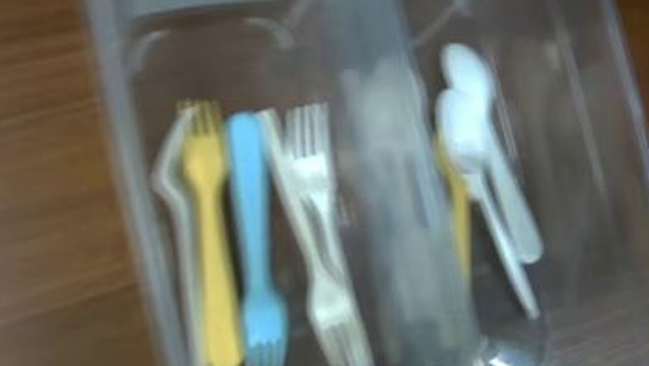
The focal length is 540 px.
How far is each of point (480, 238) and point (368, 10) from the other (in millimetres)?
172

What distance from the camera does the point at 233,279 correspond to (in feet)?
1.013

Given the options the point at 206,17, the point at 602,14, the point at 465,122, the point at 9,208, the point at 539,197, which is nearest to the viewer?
the point at 9,208

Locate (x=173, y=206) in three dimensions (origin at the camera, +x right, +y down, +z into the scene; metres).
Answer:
(-0.088, 0.014, 0.306)

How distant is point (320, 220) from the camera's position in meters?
0.338

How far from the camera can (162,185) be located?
0.306m

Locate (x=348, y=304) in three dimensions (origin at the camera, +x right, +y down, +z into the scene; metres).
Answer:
(0.014, 0.076, 0.335)

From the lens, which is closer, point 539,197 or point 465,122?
point 465,122

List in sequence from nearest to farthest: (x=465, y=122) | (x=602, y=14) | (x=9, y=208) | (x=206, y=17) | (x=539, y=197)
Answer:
(x=9, y=208), (x=206, y=17), (x=465, y=122), (x=539, y=197), (x=602, y=14)

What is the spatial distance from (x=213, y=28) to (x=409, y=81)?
133 mm

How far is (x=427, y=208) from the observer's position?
354mm

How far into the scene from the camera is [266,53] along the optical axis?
1.133 feet

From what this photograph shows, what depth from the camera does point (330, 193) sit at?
1.122 ft

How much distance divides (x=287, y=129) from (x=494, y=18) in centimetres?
18.1

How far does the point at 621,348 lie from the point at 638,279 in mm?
54

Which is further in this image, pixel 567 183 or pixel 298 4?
pixel 567 183

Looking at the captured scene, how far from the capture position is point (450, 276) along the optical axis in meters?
0.355

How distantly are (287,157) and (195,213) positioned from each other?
0.068m

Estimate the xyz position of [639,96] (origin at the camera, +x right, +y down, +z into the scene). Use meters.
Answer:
(0.246, -0.067, 0.435)

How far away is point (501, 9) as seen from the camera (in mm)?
407

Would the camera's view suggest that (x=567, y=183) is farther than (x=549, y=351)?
Yes

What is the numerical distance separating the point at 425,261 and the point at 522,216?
0.080 metres

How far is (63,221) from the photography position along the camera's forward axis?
29.5cm
